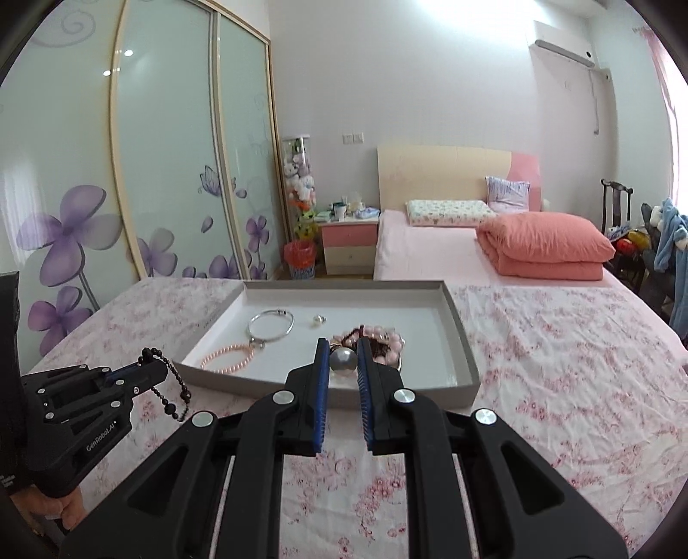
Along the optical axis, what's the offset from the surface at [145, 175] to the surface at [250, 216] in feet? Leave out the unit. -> 3.1
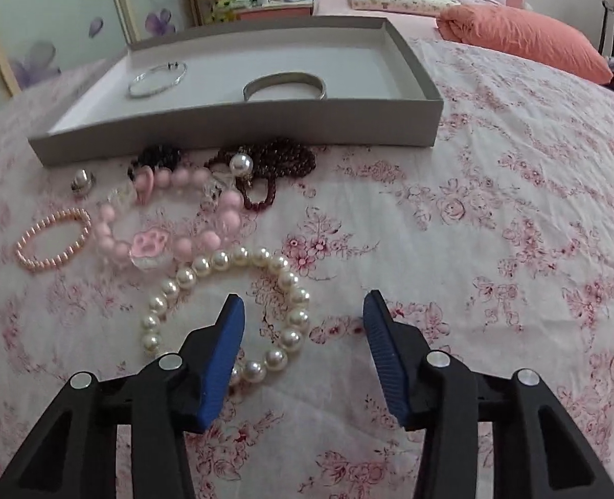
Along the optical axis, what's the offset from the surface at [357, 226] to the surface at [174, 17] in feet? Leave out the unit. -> 4.3
